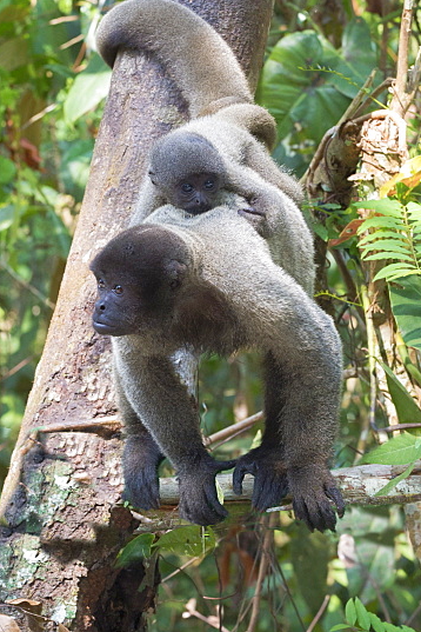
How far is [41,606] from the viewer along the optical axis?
13.3 feet

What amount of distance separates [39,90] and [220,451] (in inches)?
69.0

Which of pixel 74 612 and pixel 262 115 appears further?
pixel 262 115

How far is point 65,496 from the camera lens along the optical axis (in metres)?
4.26

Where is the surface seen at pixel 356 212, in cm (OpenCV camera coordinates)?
(35, -25, 491)

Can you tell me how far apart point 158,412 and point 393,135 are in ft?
2.84

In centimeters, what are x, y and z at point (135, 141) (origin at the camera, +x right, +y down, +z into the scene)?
(-18, -41, 477)

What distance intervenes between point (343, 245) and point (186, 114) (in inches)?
20.7

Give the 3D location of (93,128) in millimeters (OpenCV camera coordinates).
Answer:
(-550, -879, 9515)

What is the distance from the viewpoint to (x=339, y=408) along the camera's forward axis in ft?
14.1

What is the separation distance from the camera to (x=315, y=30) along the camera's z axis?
6988 millimetres

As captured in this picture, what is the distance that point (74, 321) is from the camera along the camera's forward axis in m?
4.52

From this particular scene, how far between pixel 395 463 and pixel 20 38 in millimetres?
5331

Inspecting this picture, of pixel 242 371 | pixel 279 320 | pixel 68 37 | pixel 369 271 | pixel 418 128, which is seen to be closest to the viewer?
pixel 279 320

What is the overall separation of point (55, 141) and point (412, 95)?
8.36 metres

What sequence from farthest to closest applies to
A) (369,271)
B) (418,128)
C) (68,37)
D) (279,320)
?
(68,37), (418,128), (369,271), (279,320)

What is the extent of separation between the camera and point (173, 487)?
4478mm

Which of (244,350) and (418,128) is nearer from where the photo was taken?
(244,350)

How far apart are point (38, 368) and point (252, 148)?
0.76m

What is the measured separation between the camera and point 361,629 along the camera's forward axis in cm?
407

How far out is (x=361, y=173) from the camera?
15.6 feet

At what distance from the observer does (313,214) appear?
5190 mm
